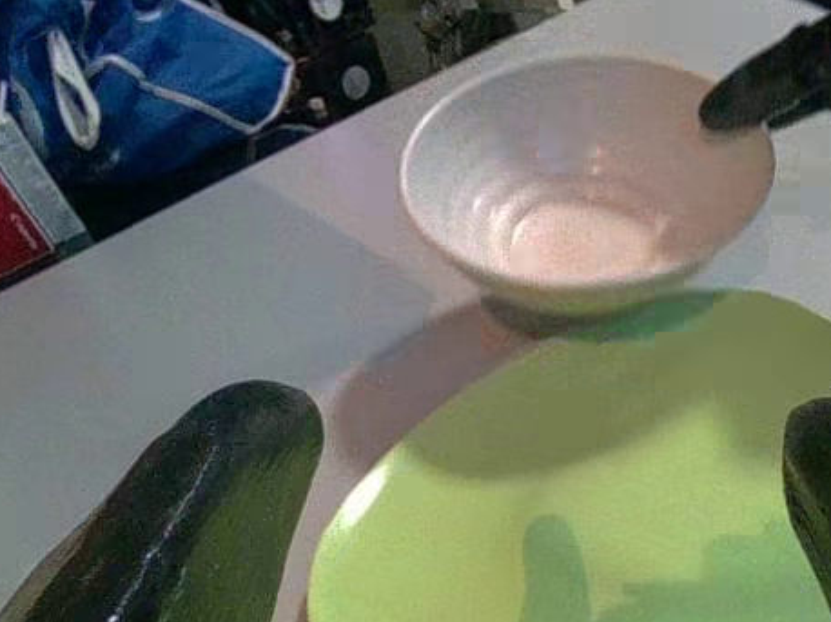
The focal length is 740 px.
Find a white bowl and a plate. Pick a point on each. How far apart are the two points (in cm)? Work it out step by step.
White bowl: at (572, 180), depth: about 39.7 cm
Plate: at (563, 597), depth: about 24.0 cm
Offset across the image: about 17.3 cm
Depth offset = 39.7 - 24.0 = 15.7 cm
Total distance = sqrt(offset across the image^2 + depth offset^2) = sqrt(17.3^2 + 15.7^2) = 23.4 cm
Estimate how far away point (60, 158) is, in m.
0.70
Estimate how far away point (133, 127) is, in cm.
73.9
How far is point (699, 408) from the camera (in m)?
0.29
